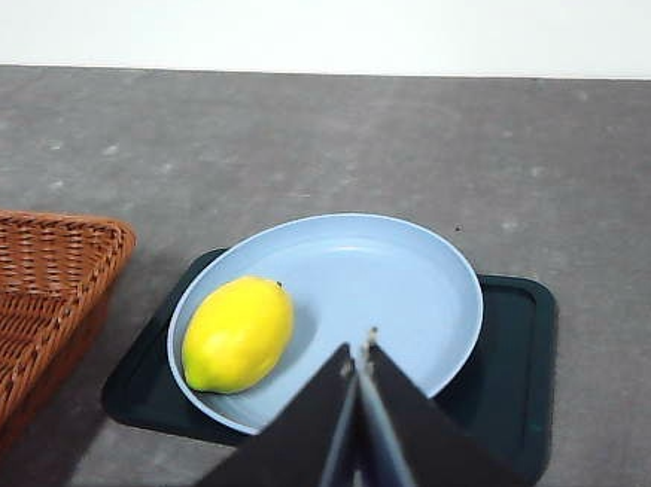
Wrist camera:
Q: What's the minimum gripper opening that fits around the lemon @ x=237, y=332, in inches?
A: 2.3 inches
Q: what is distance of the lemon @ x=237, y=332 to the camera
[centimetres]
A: 38.2 centimetres
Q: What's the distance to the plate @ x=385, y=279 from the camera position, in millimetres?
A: 469 millimetres
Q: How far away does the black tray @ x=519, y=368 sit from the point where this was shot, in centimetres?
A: 40.6 centimetres
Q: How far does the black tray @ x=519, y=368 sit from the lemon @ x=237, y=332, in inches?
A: 6.7 inches
